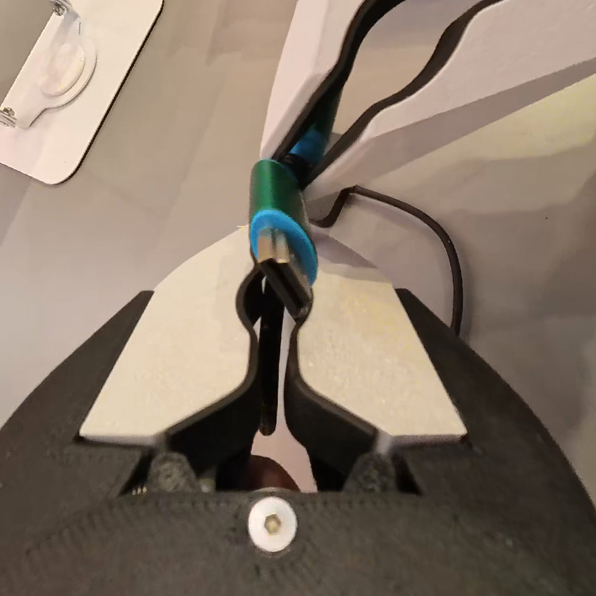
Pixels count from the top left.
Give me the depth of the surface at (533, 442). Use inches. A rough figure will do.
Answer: 3 inches
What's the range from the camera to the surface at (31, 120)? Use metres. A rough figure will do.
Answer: 0.37 metres
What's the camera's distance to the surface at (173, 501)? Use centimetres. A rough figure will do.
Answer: 5 centimetres
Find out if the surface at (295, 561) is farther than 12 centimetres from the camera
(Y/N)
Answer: N
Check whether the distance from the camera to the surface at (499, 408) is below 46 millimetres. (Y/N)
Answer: N
